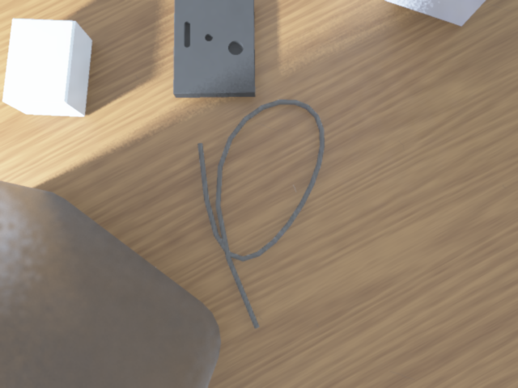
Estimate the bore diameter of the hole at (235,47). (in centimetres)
1.1 cm

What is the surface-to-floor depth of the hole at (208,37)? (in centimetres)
0.5 cm

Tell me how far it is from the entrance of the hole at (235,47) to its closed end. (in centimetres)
0.5 cm

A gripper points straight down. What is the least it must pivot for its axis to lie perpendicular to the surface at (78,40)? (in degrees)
90 degrees

